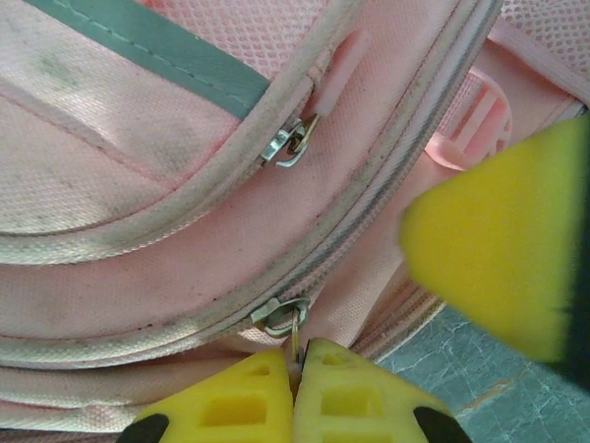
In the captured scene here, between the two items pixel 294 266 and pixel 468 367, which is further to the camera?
pixel 468 367

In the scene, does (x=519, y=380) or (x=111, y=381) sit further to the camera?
(x=519, y=380)

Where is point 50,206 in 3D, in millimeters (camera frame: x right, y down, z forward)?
(-45, -3, 70)

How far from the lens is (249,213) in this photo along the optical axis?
0.272 feet

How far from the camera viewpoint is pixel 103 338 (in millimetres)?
82

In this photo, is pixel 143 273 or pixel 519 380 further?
pixel 519 380

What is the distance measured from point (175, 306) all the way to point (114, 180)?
30 millimetres

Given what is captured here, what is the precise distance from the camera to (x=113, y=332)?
3.24 inches

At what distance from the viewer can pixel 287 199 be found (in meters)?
0.08

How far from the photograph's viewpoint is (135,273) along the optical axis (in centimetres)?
8.2

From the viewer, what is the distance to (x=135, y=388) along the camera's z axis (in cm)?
9.2

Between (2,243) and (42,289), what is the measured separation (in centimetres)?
1.4

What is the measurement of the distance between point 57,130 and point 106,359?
4.9cm

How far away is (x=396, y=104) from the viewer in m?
0.08

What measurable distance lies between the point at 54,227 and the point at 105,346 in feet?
0.09

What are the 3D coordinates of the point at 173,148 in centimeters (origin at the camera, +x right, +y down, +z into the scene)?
(-2.2, -1.4, 7.1)

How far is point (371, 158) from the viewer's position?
84mm

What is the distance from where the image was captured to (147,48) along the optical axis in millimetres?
67

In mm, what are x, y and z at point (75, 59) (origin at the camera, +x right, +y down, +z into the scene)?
(-38, -28, 67)

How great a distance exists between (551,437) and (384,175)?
16.5 cm
